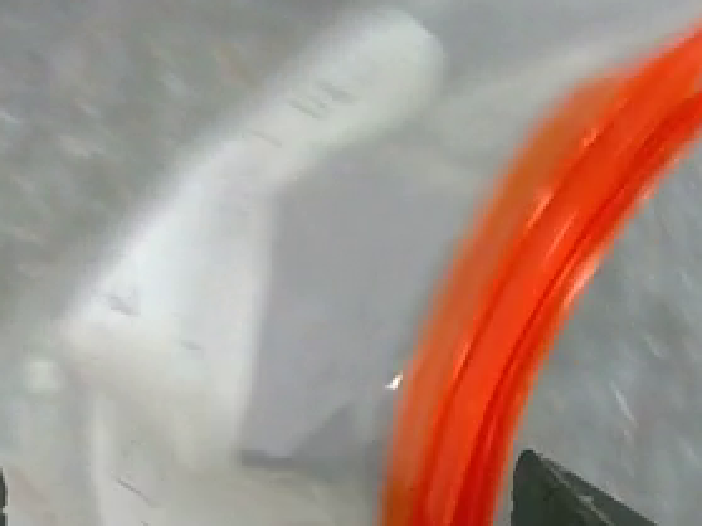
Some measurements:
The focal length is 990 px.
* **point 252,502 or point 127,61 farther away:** Point 127,61
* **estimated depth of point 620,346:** 355 mm
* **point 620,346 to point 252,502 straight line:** 146 mm
